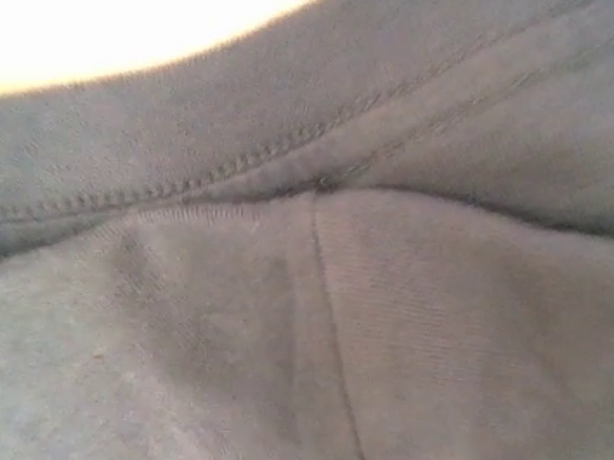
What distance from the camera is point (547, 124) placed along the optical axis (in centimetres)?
9.4

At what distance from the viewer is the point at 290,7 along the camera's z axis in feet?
0.333

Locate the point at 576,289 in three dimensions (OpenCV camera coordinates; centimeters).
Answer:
(3.9, 0.9, 9.7)

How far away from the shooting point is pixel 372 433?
0.110 m

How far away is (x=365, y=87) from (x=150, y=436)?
70 millimetres

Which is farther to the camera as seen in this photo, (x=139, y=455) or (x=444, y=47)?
(x=139, y=455)

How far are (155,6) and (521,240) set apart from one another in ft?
0.214

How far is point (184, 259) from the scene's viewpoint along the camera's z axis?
10.9 centimetres

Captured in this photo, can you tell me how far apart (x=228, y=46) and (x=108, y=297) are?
4.5 centimetres

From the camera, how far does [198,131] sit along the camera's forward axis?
4.25 inches

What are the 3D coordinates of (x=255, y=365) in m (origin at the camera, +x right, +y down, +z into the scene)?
(-0.008, 0.022, 0.111)

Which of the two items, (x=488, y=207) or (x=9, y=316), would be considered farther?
(x=9, y=316)

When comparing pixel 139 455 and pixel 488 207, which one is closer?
pixel 488 207

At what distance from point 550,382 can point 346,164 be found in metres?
0.046

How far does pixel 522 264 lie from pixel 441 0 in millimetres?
39

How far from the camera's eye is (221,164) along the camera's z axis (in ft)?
0.353

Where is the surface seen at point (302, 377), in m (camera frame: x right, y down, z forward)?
(-0.001, 0.024, 0.110)

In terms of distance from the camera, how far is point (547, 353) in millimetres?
100

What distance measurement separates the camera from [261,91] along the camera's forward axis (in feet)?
0.343

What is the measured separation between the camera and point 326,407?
0.111 m
